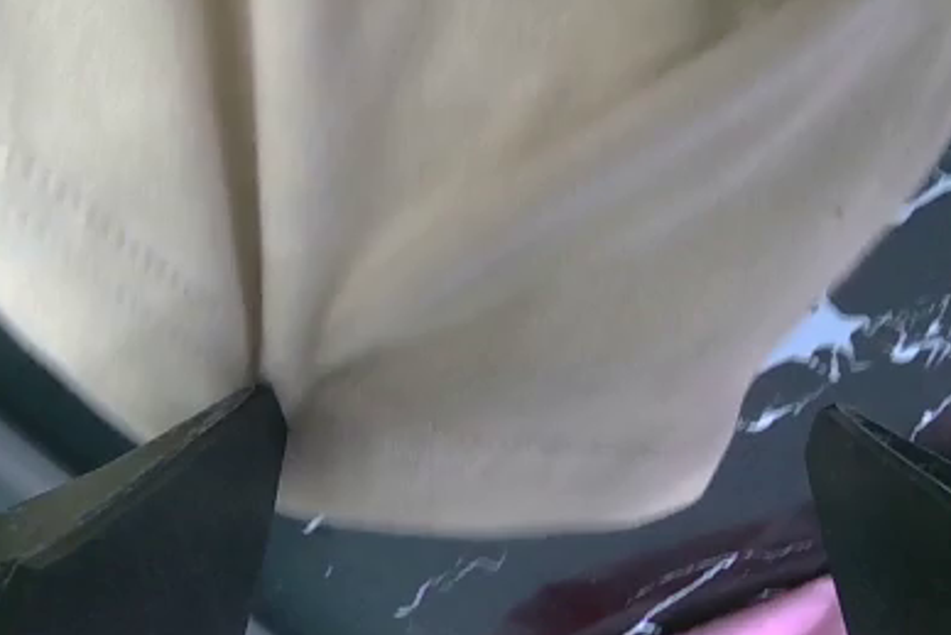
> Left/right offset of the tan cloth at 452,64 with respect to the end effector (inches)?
I'd say 0.4 inches to the left.
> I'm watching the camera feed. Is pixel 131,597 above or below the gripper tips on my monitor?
In the photo, pixel 131,597 is below the gripper tips.
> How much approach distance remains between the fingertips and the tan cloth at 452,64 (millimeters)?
Something like 22 millimeters.
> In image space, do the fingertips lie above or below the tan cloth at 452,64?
In the picture, the fingertips are below the tan cloth at 452,64.
